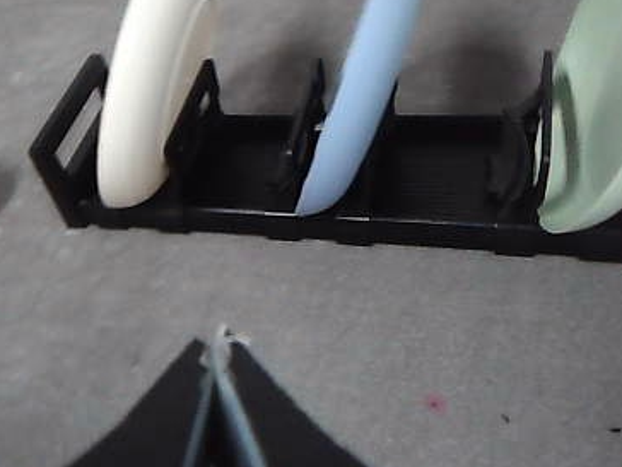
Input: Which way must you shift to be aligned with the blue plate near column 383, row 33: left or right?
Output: Right, judging by the image.
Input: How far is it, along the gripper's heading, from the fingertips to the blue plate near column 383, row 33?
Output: 10.9in along the approach axis.
